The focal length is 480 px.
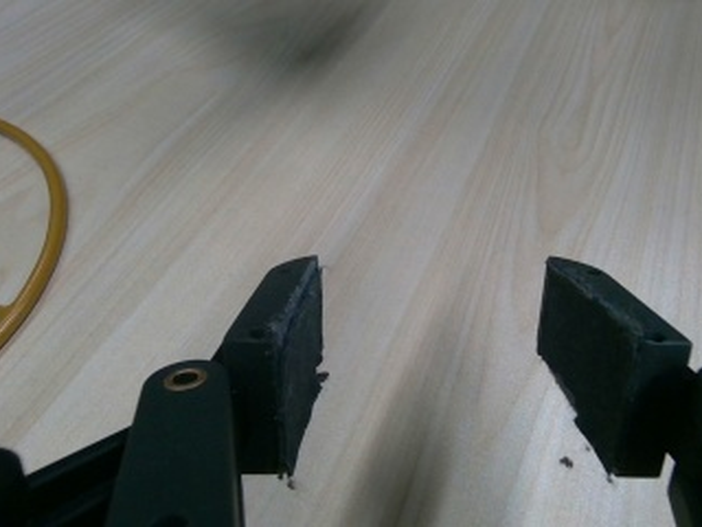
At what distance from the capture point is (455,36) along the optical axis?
0.26 m

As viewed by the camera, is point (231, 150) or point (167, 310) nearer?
point (167, 310)

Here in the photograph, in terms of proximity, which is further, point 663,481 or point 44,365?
point 44,365

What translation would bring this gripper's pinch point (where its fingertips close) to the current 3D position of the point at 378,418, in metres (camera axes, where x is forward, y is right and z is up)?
(0.030, -0.011, -0.039)

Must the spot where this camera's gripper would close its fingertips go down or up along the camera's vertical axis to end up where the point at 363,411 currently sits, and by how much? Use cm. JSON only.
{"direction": "down", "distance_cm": 3.7}

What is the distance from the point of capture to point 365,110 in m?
0.22

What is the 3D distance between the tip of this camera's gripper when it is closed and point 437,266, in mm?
62

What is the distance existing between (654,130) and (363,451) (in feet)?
0.65

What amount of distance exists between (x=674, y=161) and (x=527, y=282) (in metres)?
0.10

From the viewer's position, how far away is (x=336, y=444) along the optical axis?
13.9 centimetres

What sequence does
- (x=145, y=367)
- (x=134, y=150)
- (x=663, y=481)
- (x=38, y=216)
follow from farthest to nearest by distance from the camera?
1. (x=134, y=150)
2. (x=38, y=216)
3. (x=145, y=367)
4. (x=663, y=481)

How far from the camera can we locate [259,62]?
0.24m

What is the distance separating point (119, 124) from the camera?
216 millimetres

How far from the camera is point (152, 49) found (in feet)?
0.81

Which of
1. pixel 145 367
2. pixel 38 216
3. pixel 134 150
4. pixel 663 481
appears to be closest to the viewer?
pixel 663 481

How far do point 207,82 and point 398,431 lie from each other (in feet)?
0.60

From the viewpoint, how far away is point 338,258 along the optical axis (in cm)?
17.5

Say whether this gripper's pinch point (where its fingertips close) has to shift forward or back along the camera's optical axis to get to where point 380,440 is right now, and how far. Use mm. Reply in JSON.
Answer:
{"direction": "forward", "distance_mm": 27}

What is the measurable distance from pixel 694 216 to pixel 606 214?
0.124 ft

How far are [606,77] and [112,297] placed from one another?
24.8 cm

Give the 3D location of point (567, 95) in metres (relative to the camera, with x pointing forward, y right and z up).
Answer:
(0.228, 0.107, 0.083)

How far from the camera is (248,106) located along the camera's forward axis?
0.22 meters

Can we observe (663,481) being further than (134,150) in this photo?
No

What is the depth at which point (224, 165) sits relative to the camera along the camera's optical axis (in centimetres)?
20.1

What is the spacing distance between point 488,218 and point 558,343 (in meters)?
0.10

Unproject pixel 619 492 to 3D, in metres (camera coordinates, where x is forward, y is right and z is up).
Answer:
(0.129, 0.077, -0.065)

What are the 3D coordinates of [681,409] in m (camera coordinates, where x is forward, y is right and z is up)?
(0.068, 0.050, -0.022)
